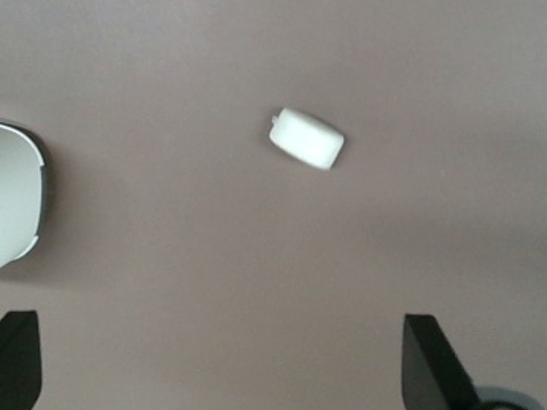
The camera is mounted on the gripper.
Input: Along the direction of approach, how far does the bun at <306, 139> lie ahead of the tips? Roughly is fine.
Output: Roughly 39 cm
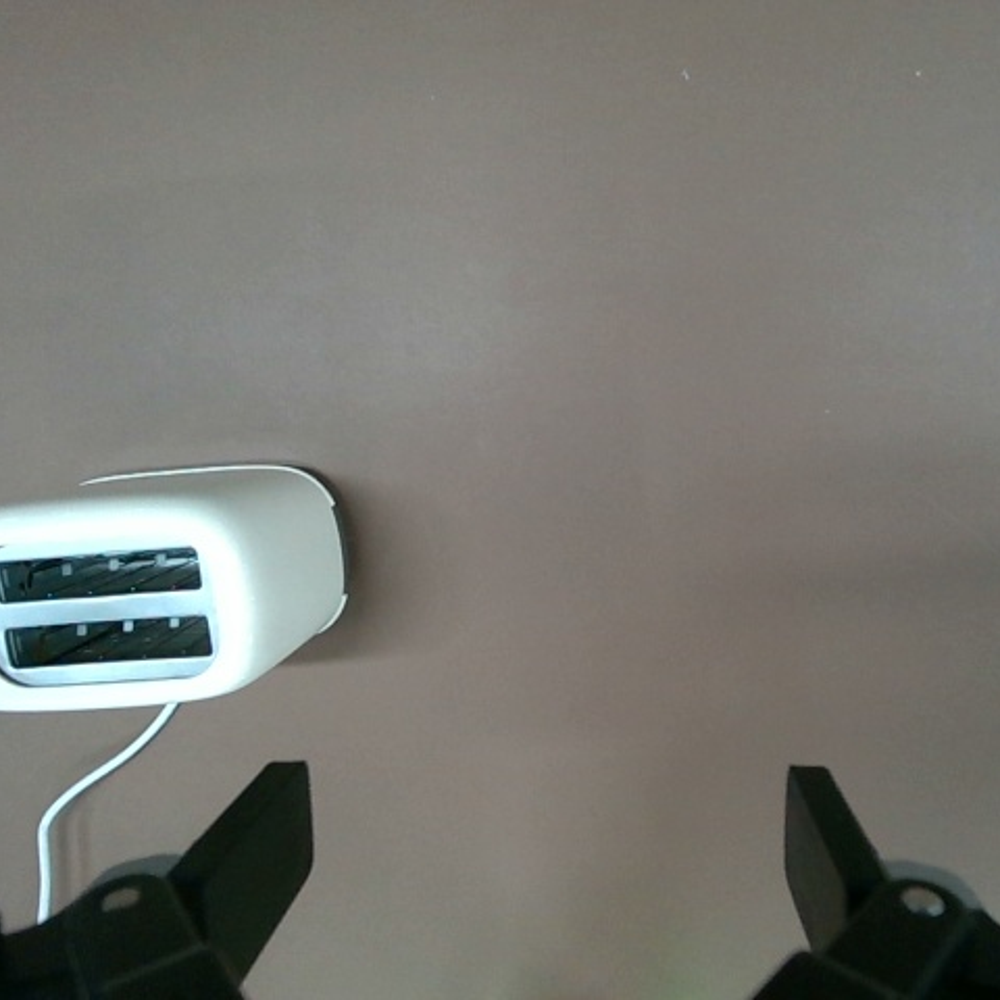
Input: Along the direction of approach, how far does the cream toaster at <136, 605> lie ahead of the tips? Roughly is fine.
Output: Roughly 33 cm
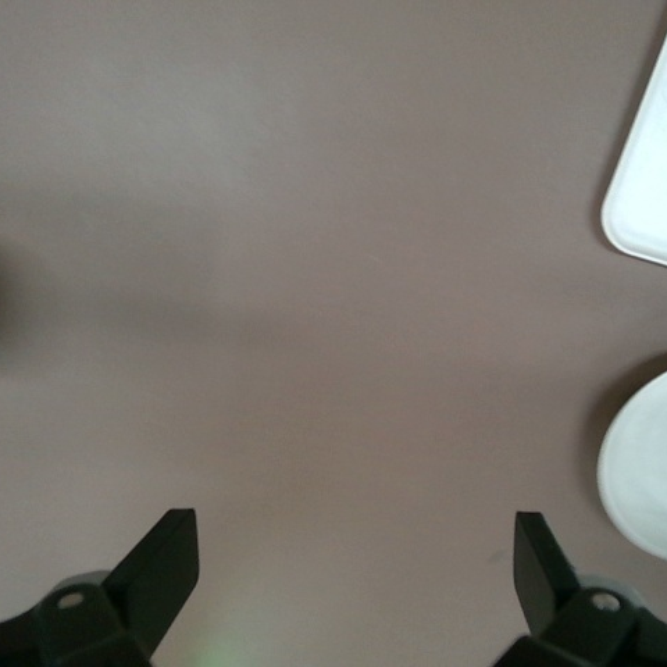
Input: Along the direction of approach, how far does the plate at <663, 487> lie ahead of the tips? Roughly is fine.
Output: Roughly 32 cm
